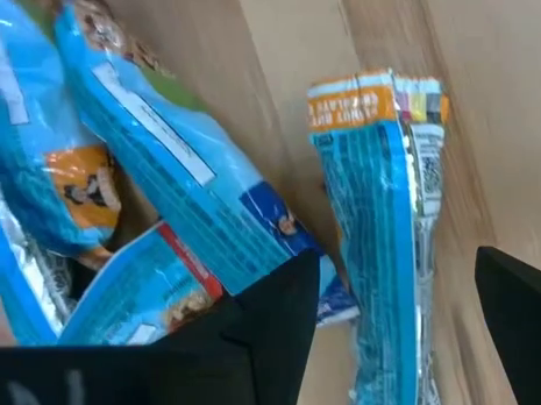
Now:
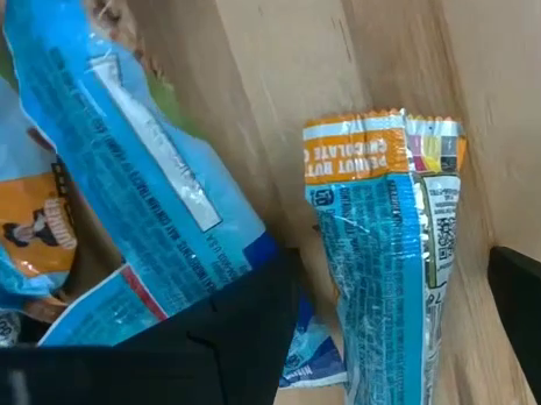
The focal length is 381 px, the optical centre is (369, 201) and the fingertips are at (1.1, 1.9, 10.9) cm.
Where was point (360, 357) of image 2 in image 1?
[360, 286]
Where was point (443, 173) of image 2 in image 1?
[428, 123]
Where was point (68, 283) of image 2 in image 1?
[114, 236]
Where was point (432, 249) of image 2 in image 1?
[418, 182]
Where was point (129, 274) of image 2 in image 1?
[163, 229]
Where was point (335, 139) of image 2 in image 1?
[335, 95]
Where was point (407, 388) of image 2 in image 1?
[401, 310]
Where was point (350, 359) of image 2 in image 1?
[354, 289]
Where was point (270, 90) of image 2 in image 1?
[282, 66]
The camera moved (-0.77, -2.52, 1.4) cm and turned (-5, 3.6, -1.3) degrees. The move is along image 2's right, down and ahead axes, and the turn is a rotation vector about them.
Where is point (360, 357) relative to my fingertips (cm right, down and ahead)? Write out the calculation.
Match in image 1: (360, 286)
Lens distortion: small
With the camera's turn undone = (360, 286) rotated by (5, -3.6, 1.3) degrees = (335, 251)
Parallax in y = 251 - 357 = -106 px
Pixels from centre = 251 - 201 = 50 px
Depth = (focal length * move down - pixels from centre * move ahead) / parallax = (381 * (-2.52) - 50 * 1.4) / (-106) = (-960.12 - 70) / (-106) = -1030.12 / (-106) = 9.7 cm
Right of the camera = (x - centre x) * depth / focal length = (360 - 369) * 9.7 / 381 = -0.2 cm
Down from the camera = (y - centre y) * depth / focal length = (357 - 201) * 9.7 / 381 = 4.0 cm
From the fingertips = (right, down, depth) - fingertips = (-0.2, 4.0, 9.7) - (1.1, 1.9, 10.9) = (-1.3, 2.1, -1.2) cm
If I closed now, would that point be between the fingertips? maybe
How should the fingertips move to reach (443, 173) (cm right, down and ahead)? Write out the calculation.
Match in image 1: (428, 123)
Lens distortion: small
With the camera's turn undone = (428, 123) rotated by (5, -3.6, 1.3) degrees = (407, 90)
Parallax in y = 90 - 173 = -83 px
Pixels from centre = 90 - 201 = -111 px
Depth = (focal length * move down - pixels from centre * move ahead) / parallax = (381 * (-2.52) - (-111) * 1.4) / (-83) = (-960.12 - (-155.4)) / (-83) = -804.72 / (-83) = 9.7 cm
Right of the camera = (x - centre x) * depth / focal length = (443 - 369) * 9.7 / 381 = 1.9 cm
Down from the camera = (y - centre y) * depth / focal length = (173 - 201) * 9.7 / 381 = -0.7 cm
From the fingertips = (right, down, depth) - fingertips = (1.9, -0.7, 9.7) - (1.1, 1.9, 10.9) = (0.8, -2.6, -1.2) cm
If I closed now, would that point be between the fingertips? no
